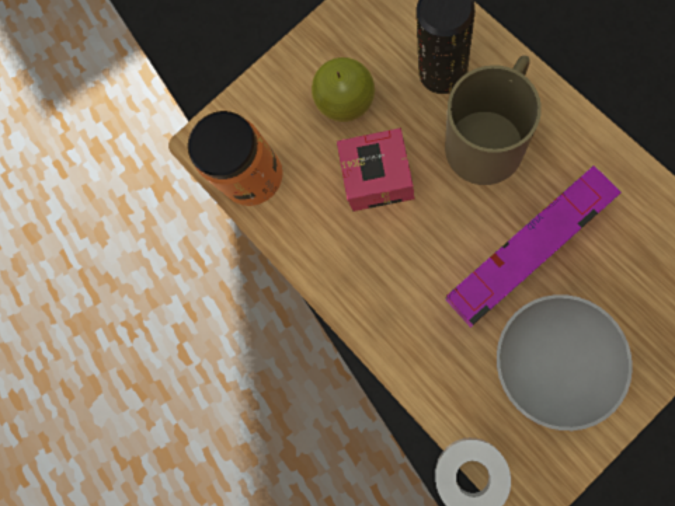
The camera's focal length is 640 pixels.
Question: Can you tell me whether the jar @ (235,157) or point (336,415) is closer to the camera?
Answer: the jar @ (235,157)

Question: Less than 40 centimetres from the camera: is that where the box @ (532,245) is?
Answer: no

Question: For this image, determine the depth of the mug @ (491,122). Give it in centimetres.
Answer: around 66.7 centimetres

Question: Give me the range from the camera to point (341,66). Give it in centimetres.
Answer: around 64.2 centimetres

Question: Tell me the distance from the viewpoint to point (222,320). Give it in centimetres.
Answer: around 163.8 centimetres

